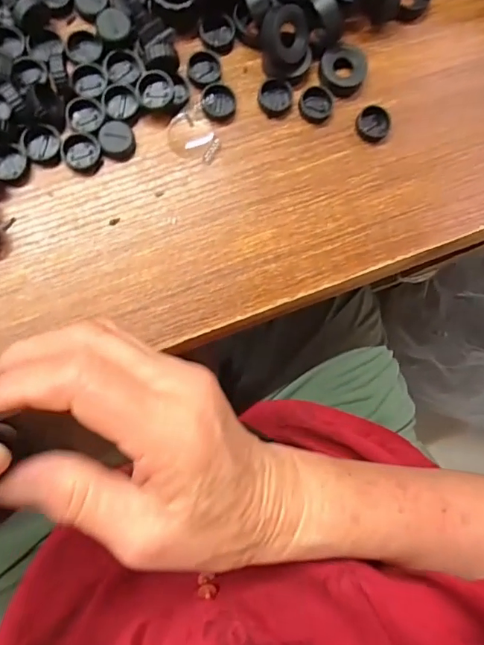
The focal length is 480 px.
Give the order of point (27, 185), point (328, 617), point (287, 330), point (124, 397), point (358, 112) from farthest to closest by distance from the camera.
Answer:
1. point (287, 330)
2. point (358, 112)
3. point (27, 185)
4. point (328, 617)
5. point (124, 397)

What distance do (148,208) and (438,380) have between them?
0.682m

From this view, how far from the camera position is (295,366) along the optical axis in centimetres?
40.4

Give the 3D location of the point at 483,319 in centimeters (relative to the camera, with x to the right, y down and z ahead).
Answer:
(33.5, -0.5, 66.8)

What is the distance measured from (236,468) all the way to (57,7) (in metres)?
0.290

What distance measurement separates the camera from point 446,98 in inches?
12.74

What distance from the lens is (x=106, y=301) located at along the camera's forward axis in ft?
0.920

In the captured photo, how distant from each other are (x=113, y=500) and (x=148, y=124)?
0.724ft

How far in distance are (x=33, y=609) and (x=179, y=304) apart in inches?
10.40

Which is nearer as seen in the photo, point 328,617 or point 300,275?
point 328,617

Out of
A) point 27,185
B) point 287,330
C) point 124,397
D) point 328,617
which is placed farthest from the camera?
point 287,330

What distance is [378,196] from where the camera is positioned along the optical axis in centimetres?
31.1

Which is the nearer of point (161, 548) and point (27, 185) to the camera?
point (161, 548)

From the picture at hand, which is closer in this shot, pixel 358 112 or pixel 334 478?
pixel 334 478

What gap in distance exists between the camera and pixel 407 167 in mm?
315

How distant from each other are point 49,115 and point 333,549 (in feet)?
0.920

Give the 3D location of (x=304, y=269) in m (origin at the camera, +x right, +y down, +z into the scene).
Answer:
(0.039, -0.032, 0.296)

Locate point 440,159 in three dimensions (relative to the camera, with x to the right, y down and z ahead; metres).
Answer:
(0.131, -0.108, 0.319)

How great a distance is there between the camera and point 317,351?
401 mm

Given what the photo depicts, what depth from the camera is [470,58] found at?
33.1cm

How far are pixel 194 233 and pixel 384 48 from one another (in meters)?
0.180

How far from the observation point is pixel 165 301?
0.285 meters

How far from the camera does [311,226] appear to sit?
30.2 cm
